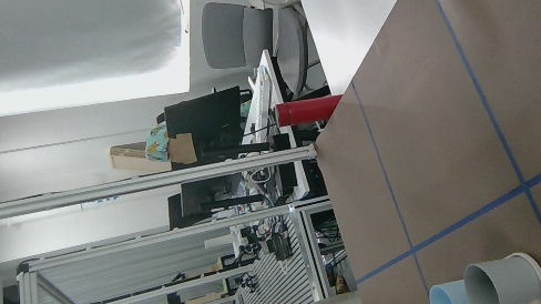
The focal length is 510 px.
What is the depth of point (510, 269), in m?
0.678
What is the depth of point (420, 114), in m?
0.925
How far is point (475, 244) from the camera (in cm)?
82.5
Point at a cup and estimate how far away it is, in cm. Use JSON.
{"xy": [502, 285], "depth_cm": 64.9}
